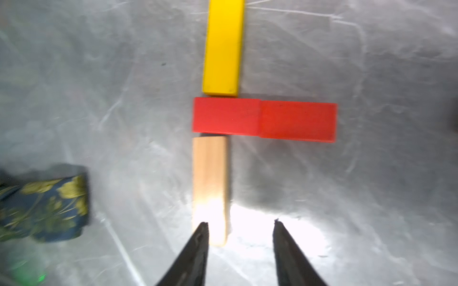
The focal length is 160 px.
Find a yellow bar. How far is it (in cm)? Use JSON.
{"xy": [223, 46], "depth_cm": 13.9}
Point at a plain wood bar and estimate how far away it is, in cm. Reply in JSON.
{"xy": [209, 183], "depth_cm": 14.0}
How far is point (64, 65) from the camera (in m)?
0.18
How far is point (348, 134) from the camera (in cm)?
13.6
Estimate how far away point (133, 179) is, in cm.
16.7
